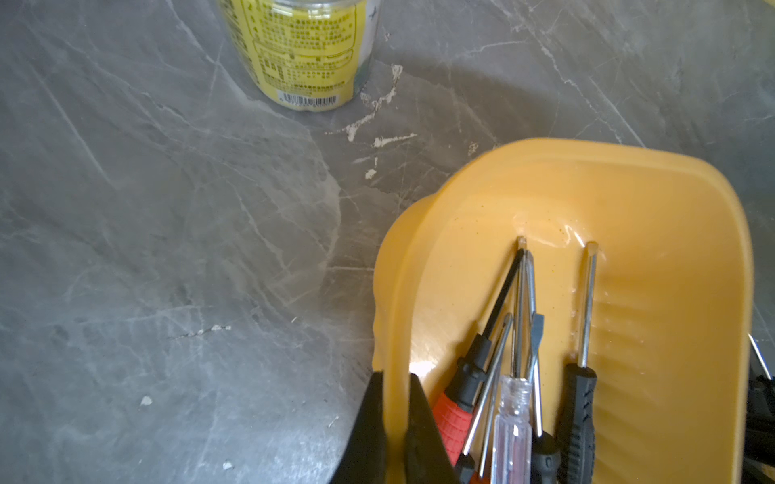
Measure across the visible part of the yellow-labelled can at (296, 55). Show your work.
Physical size ≈ 6.0 cm
Edges: (240, 55), (370, 55)
Apparent size = 370 − 240 = 130 px
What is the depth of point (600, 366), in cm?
17.6
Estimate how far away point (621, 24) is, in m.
0.23
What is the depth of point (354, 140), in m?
0.16
